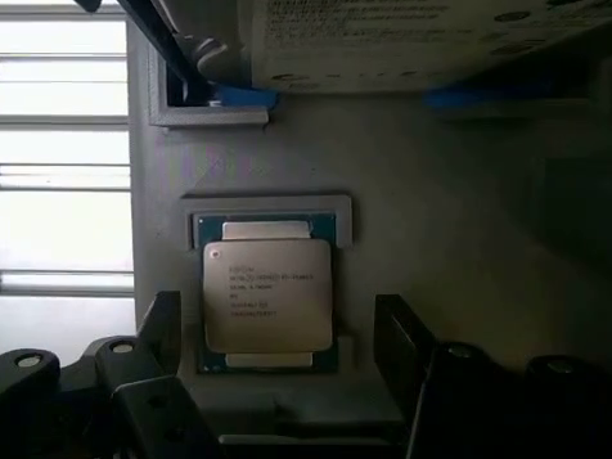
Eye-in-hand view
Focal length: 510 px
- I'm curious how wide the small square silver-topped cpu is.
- 4.2 centimetres
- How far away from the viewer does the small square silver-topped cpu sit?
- 16.5 centimetres
